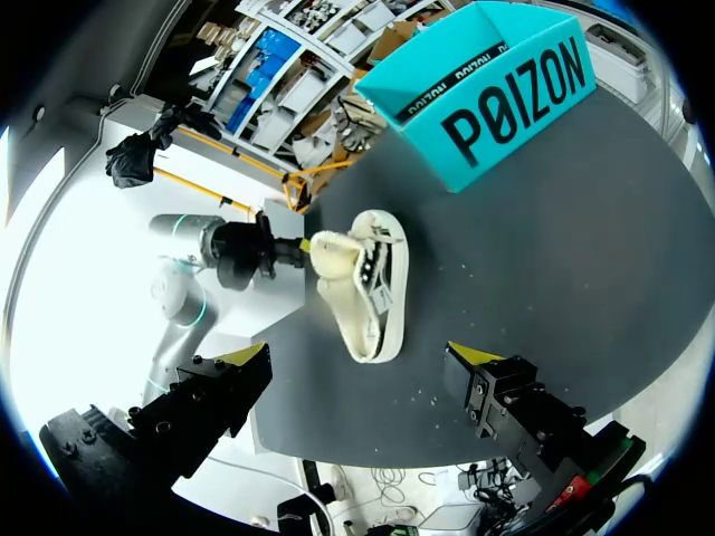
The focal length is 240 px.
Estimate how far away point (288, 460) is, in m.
1.13
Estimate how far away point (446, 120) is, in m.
0.24
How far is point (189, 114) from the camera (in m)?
1.30
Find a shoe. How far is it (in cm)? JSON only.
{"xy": [368, 290], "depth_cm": 32.7}
